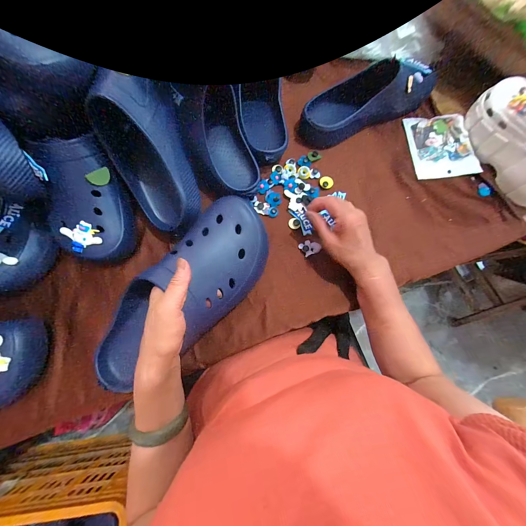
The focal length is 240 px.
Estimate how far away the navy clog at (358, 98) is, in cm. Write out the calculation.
Endpoints: (296, 133), (436, 73)
Actual size ≈ 28.6 cm
Size in pixels = sqrt((436 - 296)^2 + (133 - 73)^2) = 152 px
Distance = focal length * actual size / size in pixels = 240 * 28.6 / 152 = 45.2 cm
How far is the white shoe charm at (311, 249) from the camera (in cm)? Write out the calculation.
Endpoints: (301, 252), (319, 243)
Actual size ≈ 3.4 cm
Size in pixels = sqrt((319 - 301)^2 + (252 - 243)^2) = 20 px
Distance = focal length * actual size / size in pixels = 240 * 3.4 / 20 = 40.8 cm
